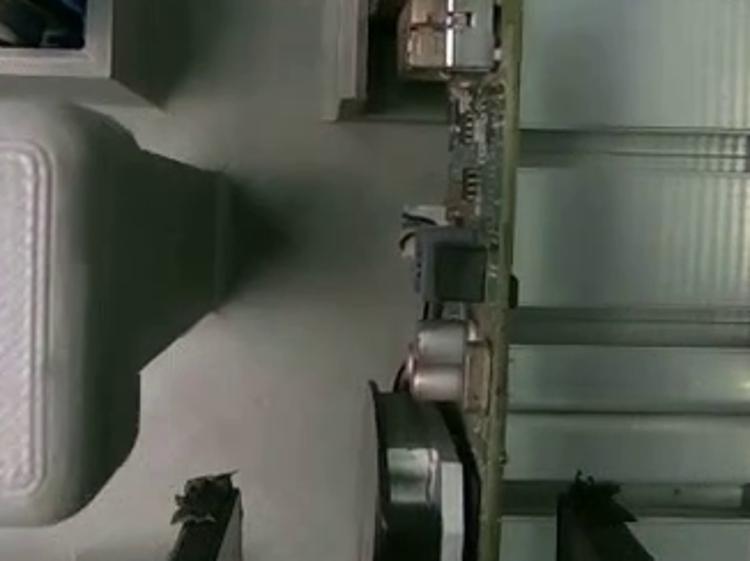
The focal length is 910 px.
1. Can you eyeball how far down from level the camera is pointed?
About 83 deg
